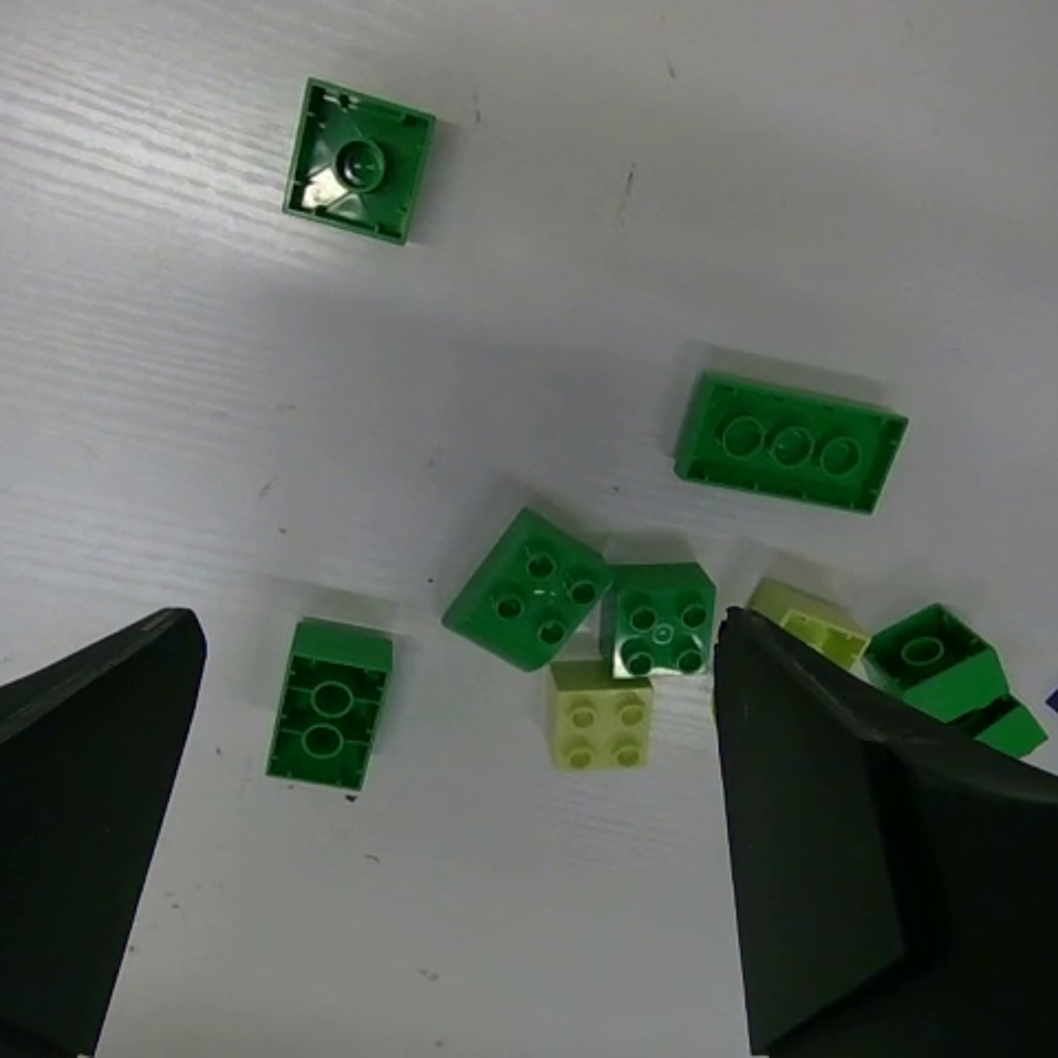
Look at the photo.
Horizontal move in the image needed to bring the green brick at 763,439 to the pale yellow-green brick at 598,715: left.
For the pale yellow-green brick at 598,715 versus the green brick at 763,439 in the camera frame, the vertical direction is down.
